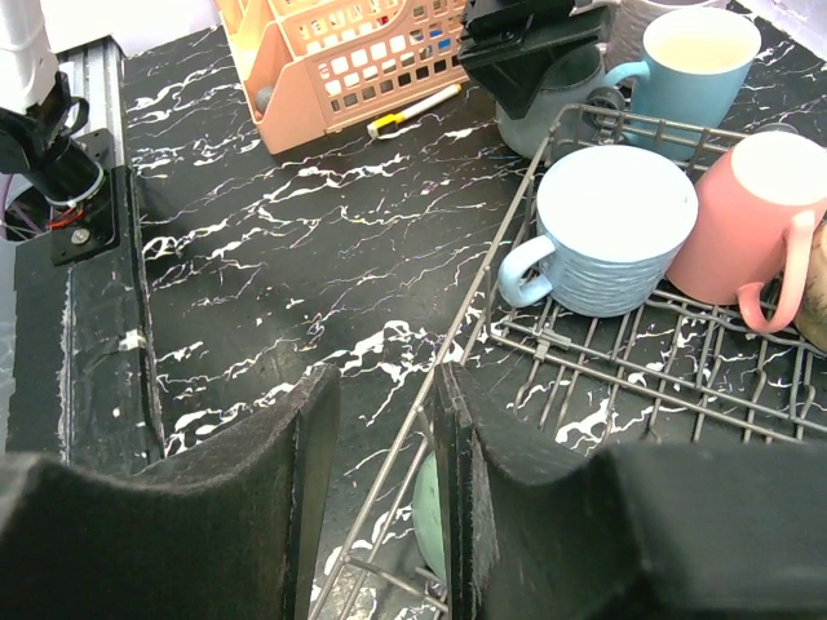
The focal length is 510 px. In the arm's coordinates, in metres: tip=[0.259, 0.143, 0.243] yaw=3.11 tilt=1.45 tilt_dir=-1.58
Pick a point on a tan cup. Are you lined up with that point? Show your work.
Tan cup: pixel (808, 319)
Where the gripper would land if lowered vertically: (447, 519)
Offset right in the image ≈ 0.247 m
Offset up in the image ≈ 0.105 m
Image right, in the arm's axes = (cos(yaw), sin(yaw)) = (cos(3.11), sin(3.11)) = (-1.000, 0.032)
Image up, in the arm's axes = (-sin(yaw), cos(yaw)) = (-0.032, -1.000)
Move = offset right × image right + offset up × image up = 0.247 × (-1.000, 0.032) + 0.105 × (-0.032, -1.000) = (-0.250, -0.097) m
Target = tip + move = (0.259, 0.143) + (-0.250, -0.097) = (0.009, 0.046) m
Length of the move = √((-0.250)² + (-0.097)²) = 0.268 m
Lined up (within 0.02 m)? 0.268 ≥ 0.02, so no
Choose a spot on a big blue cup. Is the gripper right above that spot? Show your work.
Big blue cup: pixel (690, 71)
Where the gripper would land if lowered vertically: (447, 519)
Offset right in the image ≈ 0.203 m
Offset up in the image ≈ 0.284 m
Image right, in the arm's axes = (cos(yaw), sin(yaw)) = (cos(3.11), sin(3.11)) = (-1.000, 0.032)
Image up, in the arm's axes = (-sin(yaw), cos(yaw)) = (-0.032, -1.000)
Move = offset right × image right + offset up × image up = 0.203 × (-1.000, 0.032) + 0.284 × (-0.032, -1.000) = (-0.212, -0.278) m
Target = tip + move = (0.259, 0.143) + (-0.212, -0.278) = (0.047, -0.135) m
Length of the move = √((-0.212)² + (-0.278)²) = 0.350 m
Lined up (within 0.02 m)? 0.350 ≥ 0.02, so no
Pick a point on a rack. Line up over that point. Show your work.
Rack: pixel (673, 371)
Where the gripper would land if lowered vertically: (447, 519)
Offset right in the image ≈ 0.169 m
Offset up in the image ≈ 0.093 m
Image right, in the arm's axes = (cos(yaw), sin(yaw)) = (cos(3.11), sin(3.11)) = (-1.000, 0.032)
Image up, in the arm's axes = (-sin(yaw), cos(yaw)) = (-0.032, -1.000)
Move = offset right × image right + offset up × image up = 0.169 × (-1.000, 0.032) + 0.093 × (-0.032, -1.000) = (-0.172, -0.088) m
Target = tip + move = (0.259, 0.143) + (-0.172, -0.088) = (0.087, 0.055) m
Length of the move = √((-0.172)² + (-0.088)²) = 0.193 m
Lined up already (within 0.02 m)? 0.193 ≥ 0.02, so no
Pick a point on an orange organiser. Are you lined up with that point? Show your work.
Orange organiser: pixel (340, 63)
Where the gripper would land if lowered vertically: (447, 519)
Offset right in the image ≈ -0.081 m
Offset up in the image ≈ 0.413 m
Image right, in the arm's axes = (cos(yaw), sin(yaw)) = (cos(3.11), sin(3.11)) = (-1.000, 0.032)
Image up, in the arm's axes = (-sin(yaw), cos(yaw)) = (-0.032, -1.000)
Move = offset right × image right + offset up × image up = -0.081 × (-1.000, 0.032) + 0.413 × (-0.032, -1.000) = (0.068, -0.416) m
Target = tip + move = (0.259, 0.143) + (0.068, -0.416) = (0.327, -0.273) m
Length of the move = √(0.068² + (-0.416)²) = 0.422 m
Lined up (within 0.02 m)? 0.422 ≥ 0.02, so no
